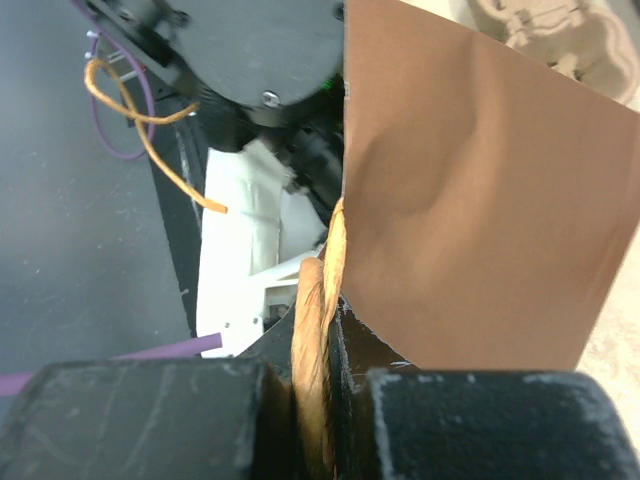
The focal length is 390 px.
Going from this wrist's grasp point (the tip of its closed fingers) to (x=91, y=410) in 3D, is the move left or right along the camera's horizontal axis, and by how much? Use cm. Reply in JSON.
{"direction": "left", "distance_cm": 1.8}

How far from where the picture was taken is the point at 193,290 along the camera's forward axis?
1.600 ft

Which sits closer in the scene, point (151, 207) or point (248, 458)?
point (248, 458)

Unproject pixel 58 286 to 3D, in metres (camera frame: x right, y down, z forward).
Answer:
(-0.368, 0.055, 0.531)

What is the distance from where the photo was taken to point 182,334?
0.49m

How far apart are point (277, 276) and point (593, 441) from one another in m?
0.18

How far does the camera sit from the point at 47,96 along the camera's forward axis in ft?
1.84

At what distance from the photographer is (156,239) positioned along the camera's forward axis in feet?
1.65

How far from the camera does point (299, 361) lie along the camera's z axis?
0.08 m

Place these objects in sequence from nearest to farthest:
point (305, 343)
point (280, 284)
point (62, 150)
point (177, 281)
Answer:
point (305, 343) → point (280, 284) → point (177, 281) → point (62, 150)

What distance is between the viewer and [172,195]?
19.78 inches

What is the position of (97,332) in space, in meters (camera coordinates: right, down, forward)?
(-0.303, 0.114, 0.513)

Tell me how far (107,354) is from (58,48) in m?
0.44

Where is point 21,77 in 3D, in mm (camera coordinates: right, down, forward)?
(-452, -249, 574)

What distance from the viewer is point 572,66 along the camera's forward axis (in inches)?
15.17

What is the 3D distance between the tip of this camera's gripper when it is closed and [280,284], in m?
0.06

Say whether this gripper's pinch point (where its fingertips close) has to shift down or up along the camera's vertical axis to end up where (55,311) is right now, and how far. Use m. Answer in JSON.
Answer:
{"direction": "down", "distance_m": 0.071}

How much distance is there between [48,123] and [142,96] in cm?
15.8

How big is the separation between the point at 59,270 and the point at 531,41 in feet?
2.06

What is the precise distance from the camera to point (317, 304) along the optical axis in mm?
102

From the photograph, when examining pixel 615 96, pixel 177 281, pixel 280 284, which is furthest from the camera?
pixel 177 281

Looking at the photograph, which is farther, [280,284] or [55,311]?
[55,311]

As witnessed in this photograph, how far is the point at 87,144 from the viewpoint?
539 mm

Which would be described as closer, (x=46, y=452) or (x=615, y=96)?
(x=46, y=452)

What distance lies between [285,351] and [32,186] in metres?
0.63

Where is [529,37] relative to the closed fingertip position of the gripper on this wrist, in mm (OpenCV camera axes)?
(190, -213, 214)

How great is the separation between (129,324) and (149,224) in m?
0.13
